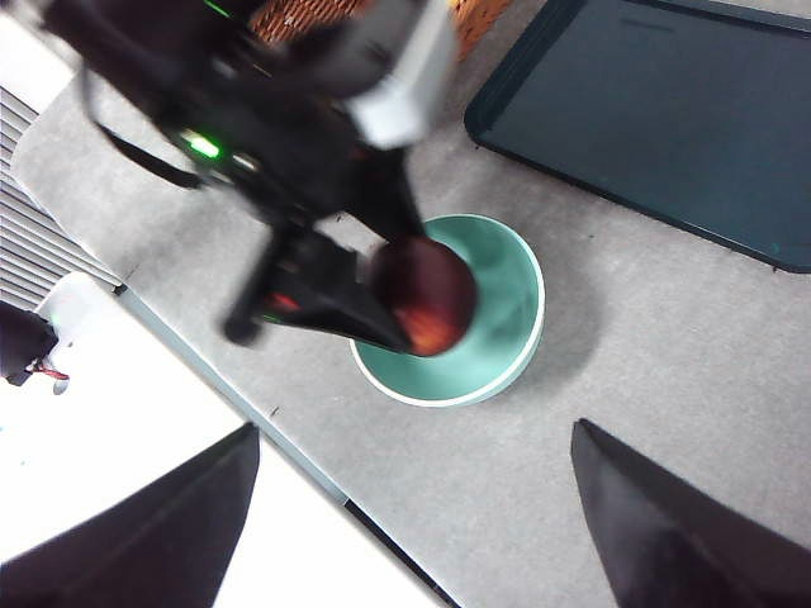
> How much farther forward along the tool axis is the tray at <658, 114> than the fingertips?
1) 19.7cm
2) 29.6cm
2) 29.6cm
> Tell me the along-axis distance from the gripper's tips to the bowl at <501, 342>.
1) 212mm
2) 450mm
1) 212mm
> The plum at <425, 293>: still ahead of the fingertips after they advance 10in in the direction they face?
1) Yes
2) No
2) No
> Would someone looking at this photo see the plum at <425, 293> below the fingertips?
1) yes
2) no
2) no
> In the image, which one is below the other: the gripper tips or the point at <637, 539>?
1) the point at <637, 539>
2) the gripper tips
1) the point at <637, 539>
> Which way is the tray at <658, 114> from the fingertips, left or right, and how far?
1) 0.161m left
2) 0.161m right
2) 0.161m right
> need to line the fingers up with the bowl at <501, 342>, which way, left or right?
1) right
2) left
1) right
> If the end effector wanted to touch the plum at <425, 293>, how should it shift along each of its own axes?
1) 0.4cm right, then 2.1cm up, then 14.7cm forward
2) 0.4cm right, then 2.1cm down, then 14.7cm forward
2) 0.4cm right, then 2.1cm down, then 14.7cm forward
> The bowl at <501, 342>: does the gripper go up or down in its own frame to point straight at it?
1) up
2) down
2) down
